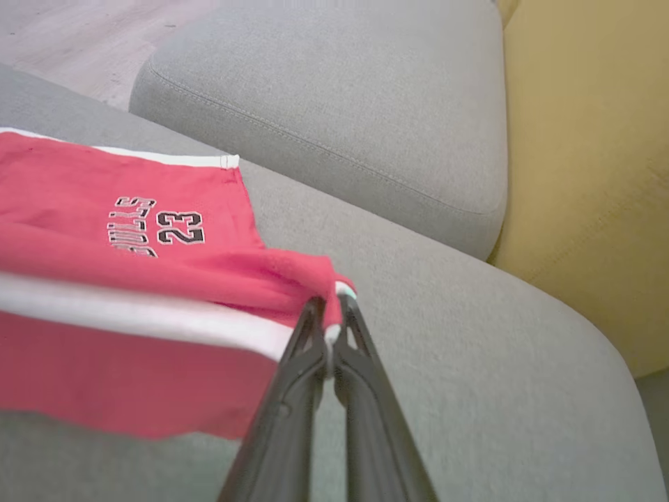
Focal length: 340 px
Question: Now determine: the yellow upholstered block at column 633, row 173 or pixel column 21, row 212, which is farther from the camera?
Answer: yellow upholstered block at column 633, row 173

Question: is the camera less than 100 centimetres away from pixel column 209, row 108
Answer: yes

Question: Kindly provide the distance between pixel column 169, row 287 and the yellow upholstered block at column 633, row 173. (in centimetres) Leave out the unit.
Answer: 45

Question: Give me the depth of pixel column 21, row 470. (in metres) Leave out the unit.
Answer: 0.14

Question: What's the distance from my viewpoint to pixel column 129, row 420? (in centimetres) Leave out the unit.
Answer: 16

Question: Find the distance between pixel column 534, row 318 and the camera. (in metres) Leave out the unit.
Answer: 0.33

